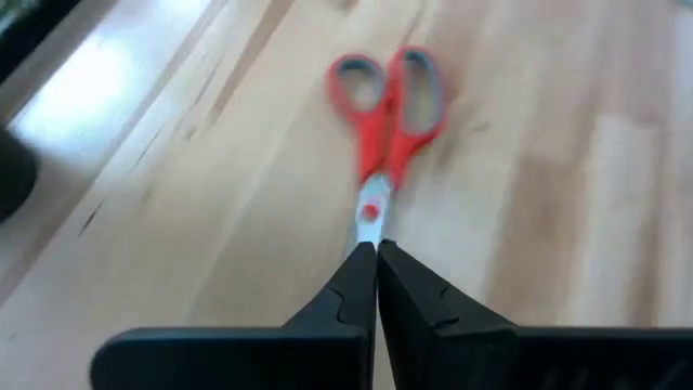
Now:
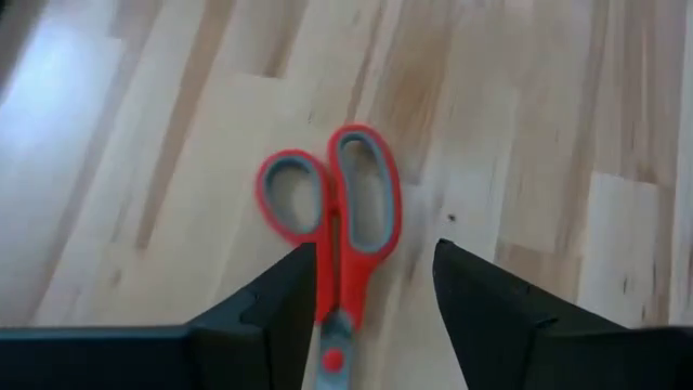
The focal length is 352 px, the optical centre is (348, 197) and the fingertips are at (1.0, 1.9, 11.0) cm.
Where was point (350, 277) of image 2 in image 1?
[395, 147]
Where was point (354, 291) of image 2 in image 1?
[397, 158]
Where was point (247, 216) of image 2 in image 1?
[314, 97]
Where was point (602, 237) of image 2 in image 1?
[607, 162]
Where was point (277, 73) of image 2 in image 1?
[350, 5]
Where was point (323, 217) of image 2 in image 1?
[380, 103]
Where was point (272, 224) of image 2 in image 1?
[335, 103]
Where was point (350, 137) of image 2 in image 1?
[406, 54]
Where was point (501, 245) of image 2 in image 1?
[521, 154]
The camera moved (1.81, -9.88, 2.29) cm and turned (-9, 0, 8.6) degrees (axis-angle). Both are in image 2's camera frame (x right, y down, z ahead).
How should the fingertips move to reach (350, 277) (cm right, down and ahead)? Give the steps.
In image 1: (395, 147)
Lens distortion: small
Corrected for the turn = (395, 147) rotated by (9, 0, -8.6) degrees = (384, 82)
Parallax in y = 82 - 277 = -195 px
Pixels from centre = 82 - 197 = -115 px
Depth = (focal length × move down - pixels from centre × move ahead) / parallax = (352 × (-9.88) - (-115) × 2.29) / (-195) = (-3477.76 - (-263.35)) / (-195) = -3214.41 / (-195) = 16.5 cm
Right of the camera = (x - centre x) × depth / focal length = (350 - 348) × 16.5 / 352 = 0.1 cm
Down from the camera = (y - centre y) × depth / focal length = (277 - 197) × 16.5 / 352 = 3.8 cm
Offset = (right, down, depth) - fingertips = (0.1, 3.8, 16.5) - (1.0, 1.9, 11.0) = (-0.9, 1.9, 5.5) cm
Between the fingers? no
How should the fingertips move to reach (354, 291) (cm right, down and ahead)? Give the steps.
In image 1: (397, 158)
Lens distortion: small
Corrected for the turn = (397, 158) rotated by (9, 0, -8.6) degrees = (388, 94)
Parallax in y = 94 - 291 = -197 px
Pixels from centre = 94 - 197 = -103 px
Depth = (focal length × move down - pixels from centre × move ahead) / parallax = (352 × (-9.88) - (-103) × 2.29) / (-197) = (-3477.76 - (-235.87)) / (-197) = -3241.89 / (-197) = 16.5 cm
Right of the camera = (x - centre x) × depth / focal length = (354 - 348) × 16.5 / 352 = 0.3 cm
Down from the camera = (y - centre y) × depth / focal length = (291 - 197) × 16.5 / 352 = 4.4 cm
Offset = (right, down, depth) - fingertips = (0.3, 4.4, 16.5) - (1.0, 1.9, 11.0) = (-0.7, 2.5, 5.5) cm
Between the fingers? no
